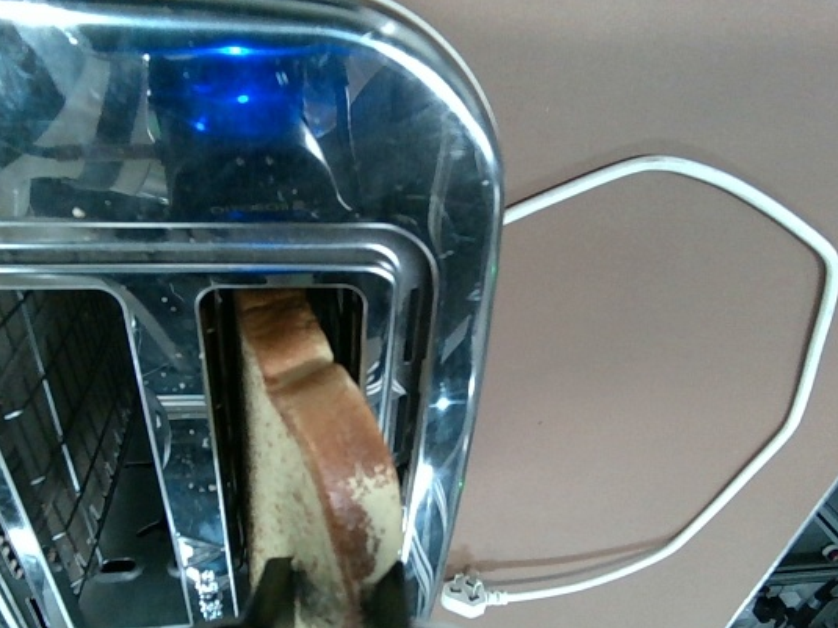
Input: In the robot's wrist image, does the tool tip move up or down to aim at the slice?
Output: Up.
